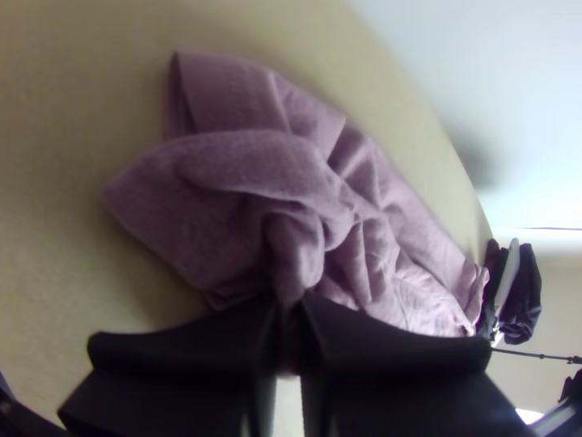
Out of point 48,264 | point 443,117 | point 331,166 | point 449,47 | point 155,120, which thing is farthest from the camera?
point 443,117

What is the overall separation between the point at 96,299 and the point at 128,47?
96 mm

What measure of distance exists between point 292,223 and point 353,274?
0.061 m

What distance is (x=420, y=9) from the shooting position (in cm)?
24.2

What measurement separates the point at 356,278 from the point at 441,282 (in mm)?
182

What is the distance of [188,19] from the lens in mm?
96

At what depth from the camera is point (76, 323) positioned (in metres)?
0.071

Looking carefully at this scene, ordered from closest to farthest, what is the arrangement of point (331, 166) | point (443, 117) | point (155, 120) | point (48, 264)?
point (48, 264) < point (155, 120) < point (331, 166) < point (443, 117)

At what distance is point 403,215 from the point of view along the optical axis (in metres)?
0.204

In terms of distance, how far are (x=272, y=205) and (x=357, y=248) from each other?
0.212 feet

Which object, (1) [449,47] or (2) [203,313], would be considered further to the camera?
(1) [449,47]

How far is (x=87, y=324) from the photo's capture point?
0.242ft

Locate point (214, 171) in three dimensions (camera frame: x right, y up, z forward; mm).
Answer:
(-26, 16, 91)

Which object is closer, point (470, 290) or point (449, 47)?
point (449, 47)

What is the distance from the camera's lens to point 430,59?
322 mm

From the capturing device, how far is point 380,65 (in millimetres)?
205

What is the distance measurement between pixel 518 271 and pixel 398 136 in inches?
21.65

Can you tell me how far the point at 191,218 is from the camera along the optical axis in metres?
0.094

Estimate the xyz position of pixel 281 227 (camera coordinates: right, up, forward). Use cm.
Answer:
(-0.3, -0.3, 9.8)

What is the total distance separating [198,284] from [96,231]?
4.3cm

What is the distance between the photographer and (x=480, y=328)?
0.526 m

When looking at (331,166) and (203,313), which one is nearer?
(203,313)

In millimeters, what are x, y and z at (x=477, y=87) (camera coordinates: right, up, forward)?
(297, 209, 336)
